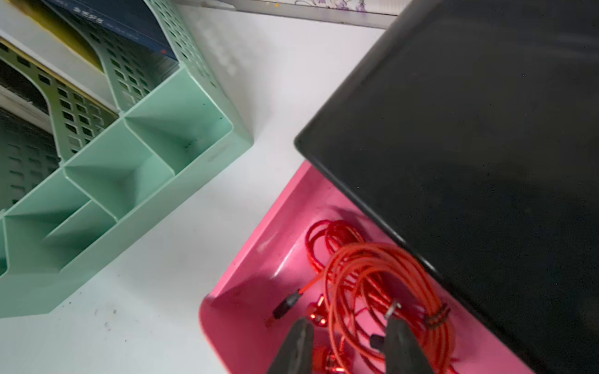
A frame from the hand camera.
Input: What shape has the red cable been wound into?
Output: A loose round coil
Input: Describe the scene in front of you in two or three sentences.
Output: A pink tray holding a bundle of red cable sits on a white surface, partly covered by a flat black object. To the left is a mint-green plastic organizer with open compartments and perforated dividers, with some items standing in it. Dark gripper tips are blurred at the bottom edge of the view.
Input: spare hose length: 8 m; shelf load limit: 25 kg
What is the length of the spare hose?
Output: 8 m
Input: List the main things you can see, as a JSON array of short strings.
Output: ["mint-green organizer", "pink tray", "red cable", "flat black object", "white surface", "dark gripper tips"]
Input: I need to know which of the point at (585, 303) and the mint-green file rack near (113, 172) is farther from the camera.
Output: the mint-green file rack near (113, 172)
